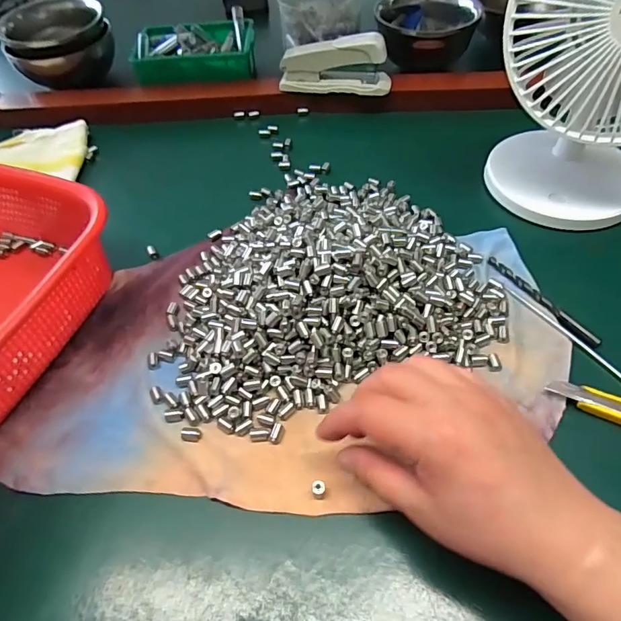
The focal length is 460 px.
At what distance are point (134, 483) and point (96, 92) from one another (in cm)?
54.9

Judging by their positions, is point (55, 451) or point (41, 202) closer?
point (55, 451)

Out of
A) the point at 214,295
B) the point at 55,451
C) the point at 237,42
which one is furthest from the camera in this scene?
the point at 237,42

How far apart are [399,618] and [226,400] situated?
16.3 cm

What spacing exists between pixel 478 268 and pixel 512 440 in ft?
0.649

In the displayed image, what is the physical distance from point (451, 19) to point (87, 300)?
0.553 meters

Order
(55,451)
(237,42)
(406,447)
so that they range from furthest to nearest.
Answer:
(237,42), (55,451), (406,447)

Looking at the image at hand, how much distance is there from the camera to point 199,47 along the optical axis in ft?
1.858

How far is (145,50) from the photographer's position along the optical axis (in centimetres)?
56.3

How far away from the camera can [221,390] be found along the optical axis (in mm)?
314

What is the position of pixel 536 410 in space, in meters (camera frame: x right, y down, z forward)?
(0.150, 0.066, 0.303)

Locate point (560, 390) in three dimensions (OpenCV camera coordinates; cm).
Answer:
(16.5, 5.3, 30.3)

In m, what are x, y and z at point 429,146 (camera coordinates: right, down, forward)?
(0.155, -0.213, 0.594)

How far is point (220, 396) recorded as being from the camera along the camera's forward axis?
0.315 meters

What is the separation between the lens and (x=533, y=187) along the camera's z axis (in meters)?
0.417

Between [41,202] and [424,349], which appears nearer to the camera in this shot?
[424,349]

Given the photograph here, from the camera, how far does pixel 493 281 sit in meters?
0.368

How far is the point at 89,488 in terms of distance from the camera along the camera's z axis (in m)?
0.286

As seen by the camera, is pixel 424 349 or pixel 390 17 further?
pixel 390 17

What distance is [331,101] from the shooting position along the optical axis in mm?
540

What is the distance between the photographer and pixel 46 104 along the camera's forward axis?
582 millimetres

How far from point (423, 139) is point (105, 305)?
43.9cm

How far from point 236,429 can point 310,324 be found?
0.088m
